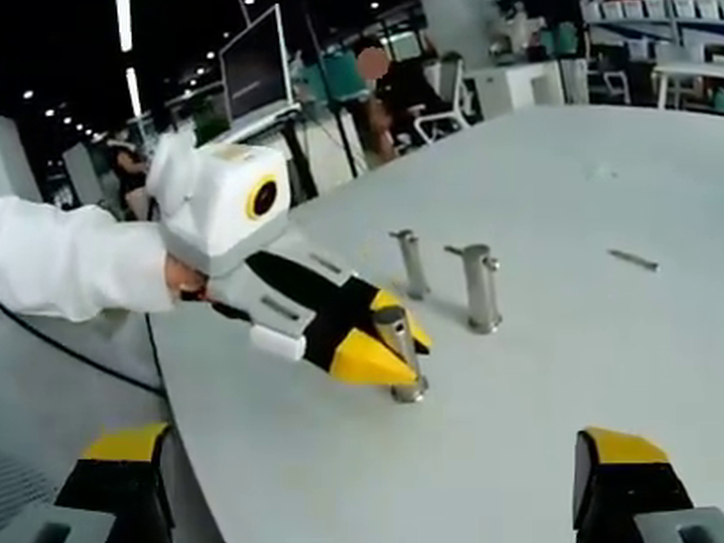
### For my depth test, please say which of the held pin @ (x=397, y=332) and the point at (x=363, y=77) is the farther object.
The point at (x=363, y=77).

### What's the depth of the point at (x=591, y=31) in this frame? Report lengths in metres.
About 3.61 metres.

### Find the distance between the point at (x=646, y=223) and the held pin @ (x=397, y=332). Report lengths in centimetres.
About 31 centimetres.

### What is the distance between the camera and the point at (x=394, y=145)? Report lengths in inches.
About 97 inches.

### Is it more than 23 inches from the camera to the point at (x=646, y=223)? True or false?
False.

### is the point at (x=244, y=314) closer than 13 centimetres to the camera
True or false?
False.

